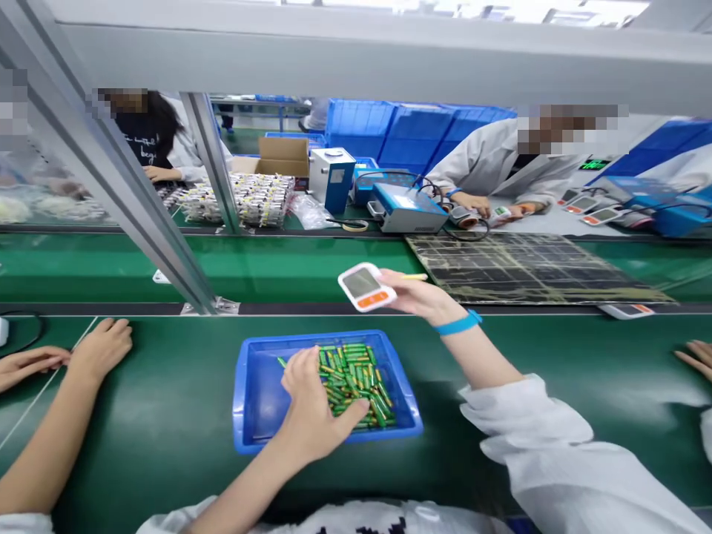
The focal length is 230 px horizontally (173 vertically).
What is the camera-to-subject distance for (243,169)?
4.317 ft

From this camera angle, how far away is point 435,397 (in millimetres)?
486

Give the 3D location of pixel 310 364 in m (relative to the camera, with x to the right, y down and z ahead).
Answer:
(-0.055, 0.158, 0.280)

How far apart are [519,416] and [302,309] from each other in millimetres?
369

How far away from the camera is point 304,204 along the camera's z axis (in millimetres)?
791

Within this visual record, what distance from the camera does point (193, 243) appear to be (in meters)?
0.73

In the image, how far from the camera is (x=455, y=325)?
35.8 centimetres

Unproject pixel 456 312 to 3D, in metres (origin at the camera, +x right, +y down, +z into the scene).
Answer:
(0.131, 0.082, 0.355)

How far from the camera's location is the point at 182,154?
78.4 centimetres

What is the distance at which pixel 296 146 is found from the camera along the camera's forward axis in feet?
4.36

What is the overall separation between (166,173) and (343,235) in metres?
0.73

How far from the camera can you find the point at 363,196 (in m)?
0.90

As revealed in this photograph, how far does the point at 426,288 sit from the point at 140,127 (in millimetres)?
1134

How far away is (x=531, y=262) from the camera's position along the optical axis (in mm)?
790

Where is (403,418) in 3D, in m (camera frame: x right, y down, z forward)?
(0.068, 0.305, 0.376)
